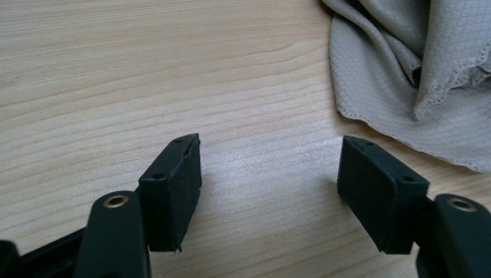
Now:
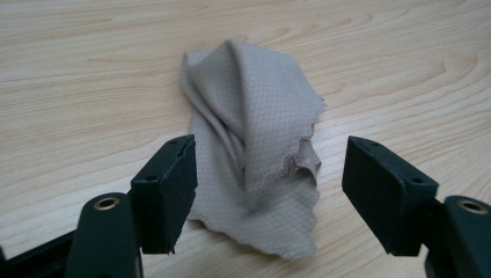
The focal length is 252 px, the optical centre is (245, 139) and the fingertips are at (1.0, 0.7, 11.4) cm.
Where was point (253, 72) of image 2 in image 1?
out of view
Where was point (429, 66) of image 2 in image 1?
out of view
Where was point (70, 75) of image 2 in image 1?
out of view
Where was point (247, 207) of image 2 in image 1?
[410, 119]
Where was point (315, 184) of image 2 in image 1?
out of view
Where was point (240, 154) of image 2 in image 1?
[407, 60]
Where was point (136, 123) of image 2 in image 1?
[269, 29]
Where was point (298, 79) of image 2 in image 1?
out of view
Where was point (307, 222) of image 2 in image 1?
out of view
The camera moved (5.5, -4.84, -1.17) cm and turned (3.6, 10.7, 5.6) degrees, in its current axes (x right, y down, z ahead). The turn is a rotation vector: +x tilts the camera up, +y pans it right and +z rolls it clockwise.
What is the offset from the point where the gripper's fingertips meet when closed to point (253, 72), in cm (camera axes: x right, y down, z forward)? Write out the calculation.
Match in image 1: out of view, so can't triangulate
Depth by eye: about 14.0 cm
Right of the camera = (x - centre x) * depth / focal length = (253 - 245) * 14.0 / 252 = 0.4 cm
Down from the camera = (y - centre y) * depth / focal length = (72 - 139) * 14.0 / 252 = -3.7 cm
Offset = (right, down, depth) - fingertips = (0.4, -3.7, 14.0) - (1.0, 0.7, 11.4) = (-0.6, -4.4, 2.6) cm
Between the fingers? no
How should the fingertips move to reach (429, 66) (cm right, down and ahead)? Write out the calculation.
Match in image 1: out of view, so can't triangulate
Depth by eye: about 25.3 cm
Right of the camera = (x - centre x) * depth / focal length = (429 - 245) * 25.3 / 252 = 18.5 cm
Down from the camera = (y - centre y) * depth / focal length = (66 - 139) * 25.3 / 252 = -7.3 cm
Offset = (right, down, depth) - fingertips = (18.5, -7.3, 25.3) - (1.0, 0.7, 11.4) = (17.5, -8.0, 13.9) cm
Between the fingers? no
